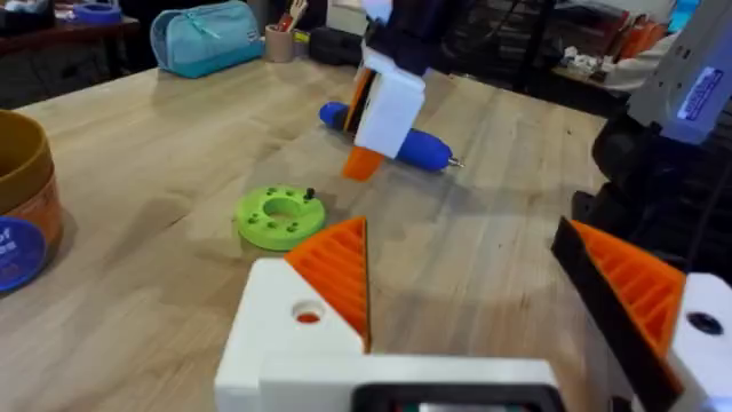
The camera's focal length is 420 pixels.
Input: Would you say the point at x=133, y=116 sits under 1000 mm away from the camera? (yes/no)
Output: Yes.
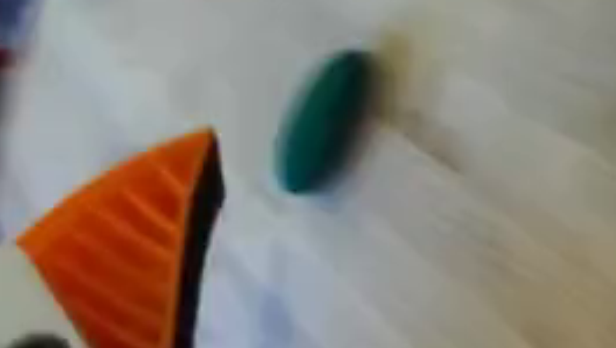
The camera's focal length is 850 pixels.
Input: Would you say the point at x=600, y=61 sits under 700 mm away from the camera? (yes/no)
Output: Yes.
